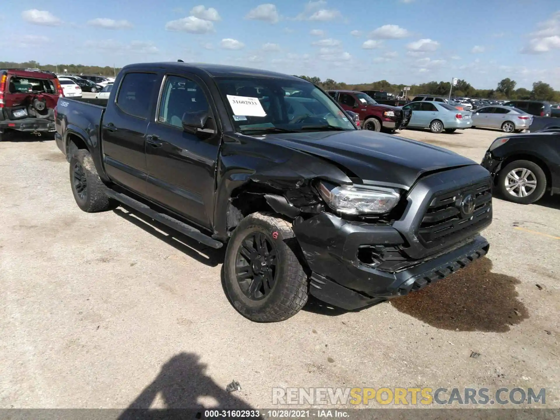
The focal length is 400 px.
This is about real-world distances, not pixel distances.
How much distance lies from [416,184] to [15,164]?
9.14 metres

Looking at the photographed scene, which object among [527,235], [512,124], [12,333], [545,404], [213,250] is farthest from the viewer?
[512,124]

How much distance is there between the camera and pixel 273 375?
2676 mm

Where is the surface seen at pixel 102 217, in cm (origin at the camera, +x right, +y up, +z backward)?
(-247, -10, -560)

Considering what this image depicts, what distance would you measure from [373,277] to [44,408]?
2.10 meters

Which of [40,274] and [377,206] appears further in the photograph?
[40,274]

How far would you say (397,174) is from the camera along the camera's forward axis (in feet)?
8.82

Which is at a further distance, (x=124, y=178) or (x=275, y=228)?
(x=124, y=178)

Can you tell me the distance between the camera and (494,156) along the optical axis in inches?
287

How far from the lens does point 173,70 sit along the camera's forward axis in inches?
159

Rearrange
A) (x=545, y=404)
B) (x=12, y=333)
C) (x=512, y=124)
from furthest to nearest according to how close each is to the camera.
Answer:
1. (x=512, y=124)
2. (x=12, y=333)
3. (x=545, y=404)

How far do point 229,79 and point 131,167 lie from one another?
5.34 feet

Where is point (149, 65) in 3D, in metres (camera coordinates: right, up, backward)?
(-1.45, 1.61, -4.45)

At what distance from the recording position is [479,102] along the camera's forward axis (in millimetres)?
47781

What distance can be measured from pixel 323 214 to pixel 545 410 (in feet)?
5.97

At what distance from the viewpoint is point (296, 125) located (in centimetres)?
376

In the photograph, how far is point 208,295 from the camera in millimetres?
3625

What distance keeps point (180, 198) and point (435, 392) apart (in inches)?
105

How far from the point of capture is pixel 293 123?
12.4 feet

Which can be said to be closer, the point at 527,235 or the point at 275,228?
the point at 275,228

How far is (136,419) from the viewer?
228 cm

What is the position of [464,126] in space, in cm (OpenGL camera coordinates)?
(888, 402, -1928)

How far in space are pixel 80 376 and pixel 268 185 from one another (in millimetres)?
1770
